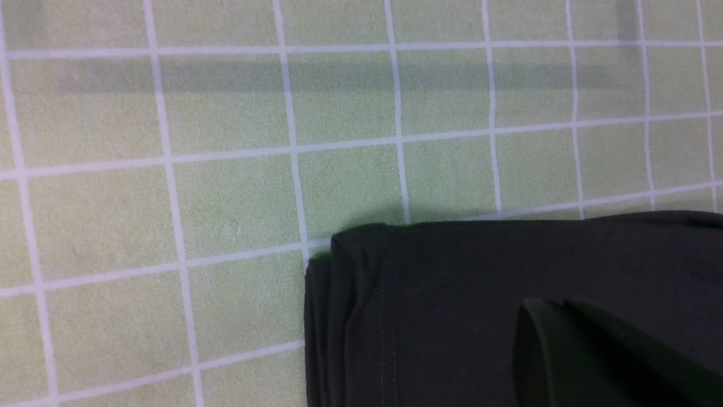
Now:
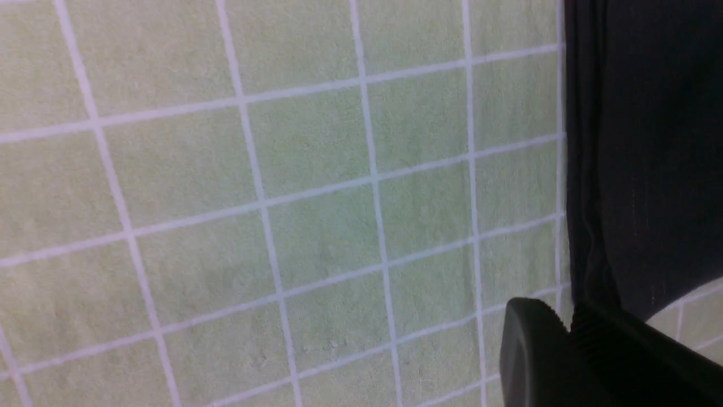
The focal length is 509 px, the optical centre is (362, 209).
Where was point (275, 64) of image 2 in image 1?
out of view
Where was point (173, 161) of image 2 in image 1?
out of view
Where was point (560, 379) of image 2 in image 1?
on the gripper
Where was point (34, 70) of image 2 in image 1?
out of view
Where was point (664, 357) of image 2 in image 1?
on the gripper
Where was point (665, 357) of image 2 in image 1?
on the gripper
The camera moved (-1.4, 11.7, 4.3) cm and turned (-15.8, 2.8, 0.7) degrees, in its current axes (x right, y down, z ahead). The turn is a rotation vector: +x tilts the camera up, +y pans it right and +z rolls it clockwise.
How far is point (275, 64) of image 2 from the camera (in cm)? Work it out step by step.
Same point in image 1: out of view, so can't triangulate
Depth by eye ~ 18.9 cm
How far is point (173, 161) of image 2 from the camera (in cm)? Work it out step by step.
Same point in image 1: out of view, so can't triangulate
Depth by eye ~ 18.4 cm
